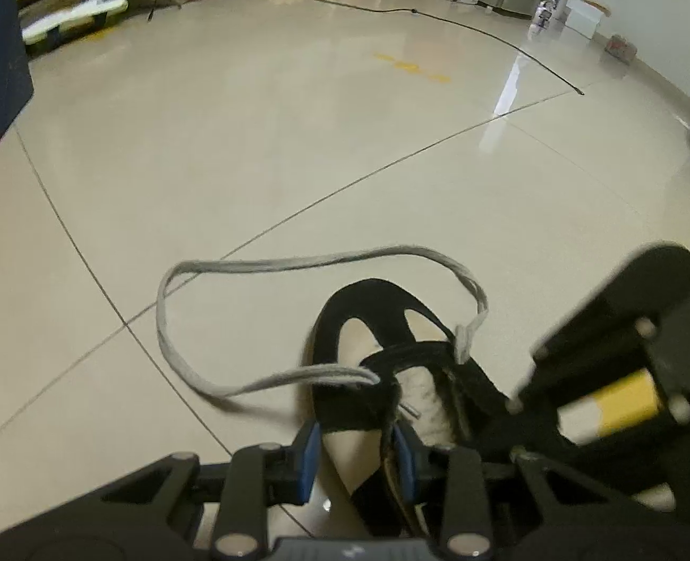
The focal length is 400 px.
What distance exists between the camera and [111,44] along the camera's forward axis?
24.95 inches

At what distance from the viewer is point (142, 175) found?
14.08 inches

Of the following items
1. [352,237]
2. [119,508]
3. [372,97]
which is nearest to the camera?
[119,508]

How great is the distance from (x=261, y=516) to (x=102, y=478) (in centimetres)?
19.2

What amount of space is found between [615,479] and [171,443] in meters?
0.227

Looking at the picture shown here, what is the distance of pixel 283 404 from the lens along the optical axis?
0.779ft

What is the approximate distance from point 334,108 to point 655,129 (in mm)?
1213

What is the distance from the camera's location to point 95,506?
0.059 metres

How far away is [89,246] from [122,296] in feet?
0.240

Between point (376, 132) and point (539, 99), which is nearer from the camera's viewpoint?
point (376, 132)

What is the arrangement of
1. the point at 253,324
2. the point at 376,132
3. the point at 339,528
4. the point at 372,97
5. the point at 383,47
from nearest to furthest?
the point at 339,528 < the point at 253,324 < the point at 376,132 < the point at 372,97 < the point at 383,47

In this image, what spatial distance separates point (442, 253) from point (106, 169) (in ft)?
1.161

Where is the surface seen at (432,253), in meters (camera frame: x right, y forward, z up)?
(0.076, 0.342, 0.024)

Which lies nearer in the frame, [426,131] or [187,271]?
[187,271]

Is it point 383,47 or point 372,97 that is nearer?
point 372,97

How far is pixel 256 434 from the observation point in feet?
0.728

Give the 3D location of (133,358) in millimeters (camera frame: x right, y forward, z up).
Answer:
(-144, 239, -49)

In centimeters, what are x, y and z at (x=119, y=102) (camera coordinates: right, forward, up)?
(-31.5, 45.8, 26.4)

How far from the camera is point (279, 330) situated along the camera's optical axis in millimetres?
271

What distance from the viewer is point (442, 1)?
1388mm

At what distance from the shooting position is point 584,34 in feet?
7.883

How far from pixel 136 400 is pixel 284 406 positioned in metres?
0.098

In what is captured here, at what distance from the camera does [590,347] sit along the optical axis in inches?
5.01
